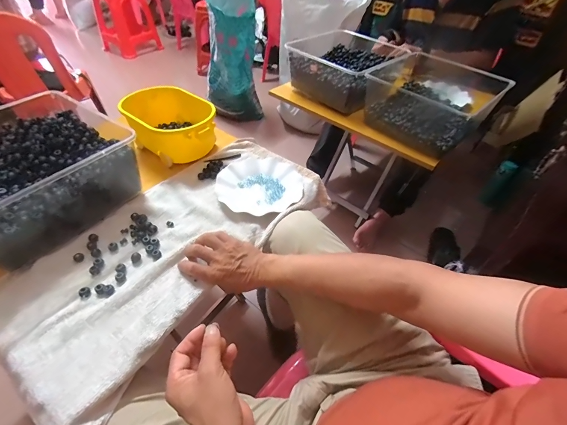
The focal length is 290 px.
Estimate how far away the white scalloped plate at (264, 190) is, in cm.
62.9
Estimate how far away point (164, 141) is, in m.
0.643
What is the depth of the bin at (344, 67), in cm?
92.9
